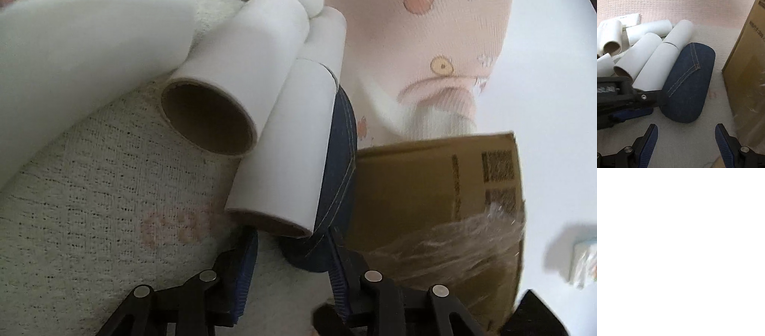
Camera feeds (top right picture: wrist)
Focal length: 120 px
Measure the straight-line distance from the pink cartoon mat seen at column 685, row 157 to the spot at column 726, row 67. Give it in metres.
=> around 0.174 metres
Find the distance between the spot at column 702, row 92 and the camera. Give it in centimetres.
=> around 18.3 centimetres
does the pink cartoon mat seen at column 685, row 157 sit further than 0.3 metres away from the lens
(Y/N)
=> N
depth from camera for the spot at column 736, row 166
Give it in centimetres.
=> around 5.9 centimetres
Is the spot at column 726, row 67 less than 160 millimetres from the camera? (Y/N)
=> N
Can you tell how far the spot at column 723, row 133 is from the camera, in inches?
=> around 3.7 inches
